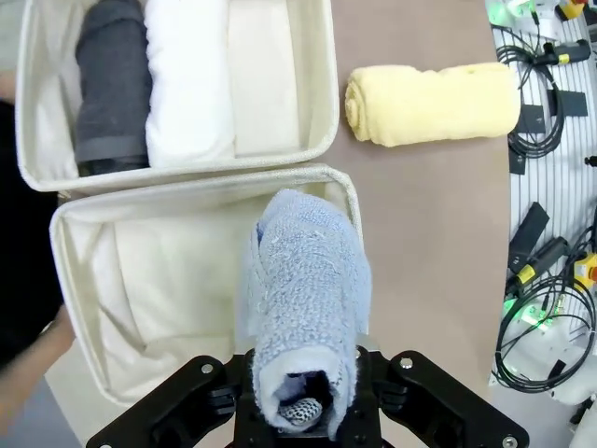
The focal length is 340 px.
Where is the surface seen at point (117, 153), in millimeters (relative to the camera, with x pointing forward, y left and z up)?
(283, 171, 70)

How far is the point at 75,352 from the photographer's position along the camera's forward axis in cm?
130.3

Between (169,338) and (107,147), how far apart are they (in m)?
0.248

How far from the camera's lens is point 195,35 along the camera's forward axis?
27.2 centimetres

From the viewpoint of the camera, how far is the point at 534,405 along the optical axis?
174.9 cm

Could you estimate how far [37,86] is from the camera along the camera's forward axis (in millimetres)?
236

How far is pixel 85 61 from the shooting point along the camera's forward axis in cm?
26.5

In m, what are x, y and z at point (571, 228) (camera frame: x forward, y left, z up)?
(0.623, -0.660, -0.002)

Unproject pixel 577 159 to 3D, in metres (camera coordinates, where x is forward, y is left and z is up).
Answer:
(0.595, -0.670, 0.163)

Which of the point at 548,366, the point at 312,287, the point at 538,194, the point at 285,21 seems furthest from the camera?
the point at 538,194

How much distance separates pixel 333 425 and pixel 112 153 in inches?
11.75

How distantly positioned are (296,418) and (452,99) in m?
0.346

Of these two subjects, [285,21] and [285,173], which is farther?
[285,21]

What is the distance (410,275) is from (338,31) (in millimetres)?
325

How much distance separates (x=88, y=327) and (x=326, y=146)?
0.297m

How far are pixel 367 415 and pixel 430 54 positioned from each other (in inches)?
16.96

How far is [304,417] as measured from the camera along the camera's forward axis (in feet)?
0.268

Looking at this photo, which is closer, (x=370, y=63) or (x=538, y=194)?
(x=370, y=63)

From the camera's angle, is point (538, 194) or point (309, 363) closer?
point (309, 363)

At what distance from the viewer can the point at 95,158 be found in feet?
0.906

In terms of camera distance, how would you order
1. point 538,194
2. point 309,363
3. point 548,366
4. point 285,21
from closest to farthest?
point 309,363, point 285,21, point 548,366, point 538,194

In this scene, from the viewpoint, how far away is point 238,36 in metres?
0.342

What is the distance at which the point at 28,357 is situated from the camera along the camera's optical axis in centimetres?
32.8
